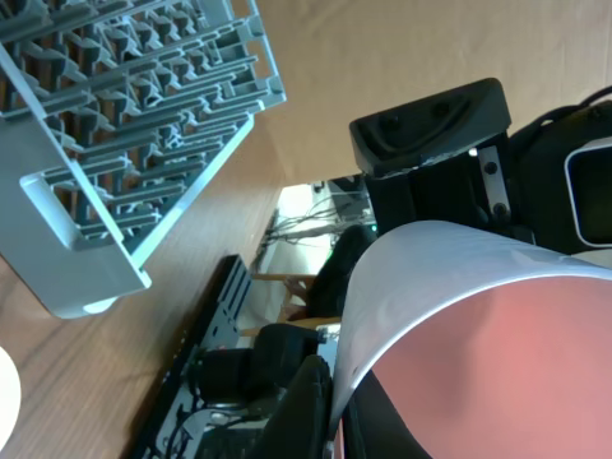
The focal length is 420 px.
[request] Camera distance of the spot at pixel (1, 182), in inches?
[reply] 11.4 in
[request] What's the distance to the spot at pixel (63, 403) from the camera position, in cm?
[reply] 36.0 cm
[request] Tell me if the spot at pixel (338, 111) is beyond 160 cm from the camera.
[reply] No
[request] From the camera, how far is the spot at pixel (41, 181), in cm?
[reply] 29.7 cm
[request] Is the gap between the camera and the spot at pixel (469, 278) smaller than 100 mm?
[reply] Yes
